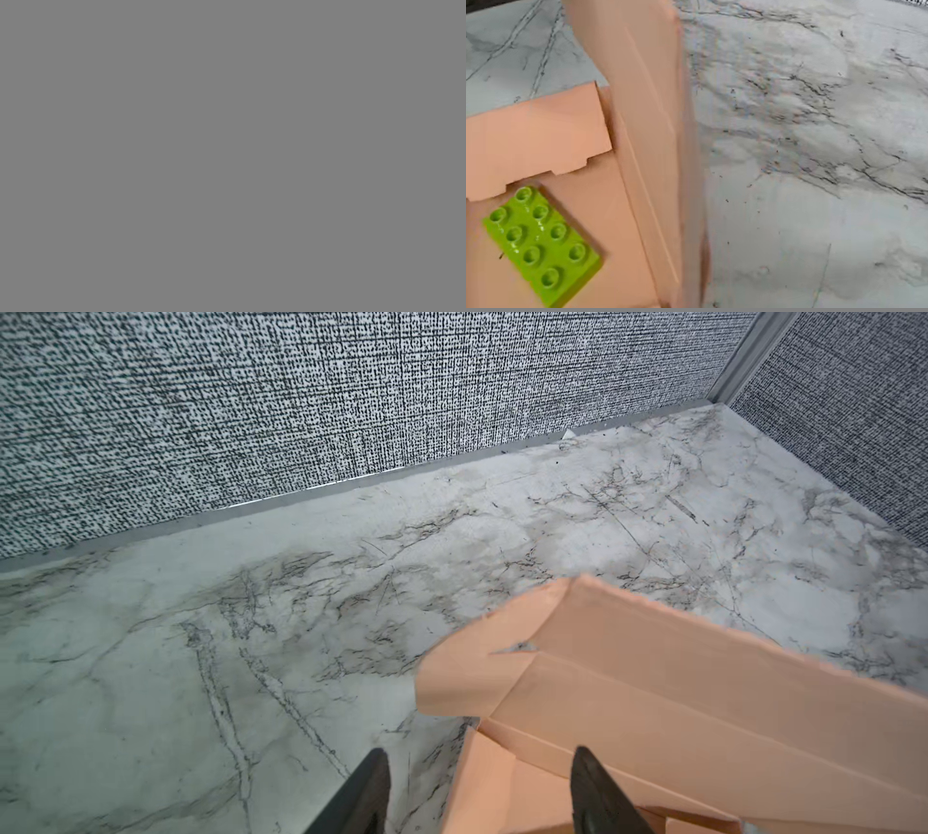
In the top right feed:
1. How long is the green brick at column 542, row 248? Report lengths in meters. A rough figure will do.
0.06 m, roughly.
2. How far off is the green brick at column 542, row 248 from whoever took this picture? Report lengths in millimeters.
The green brick at column 542, row 248 sits about 228 mm away.
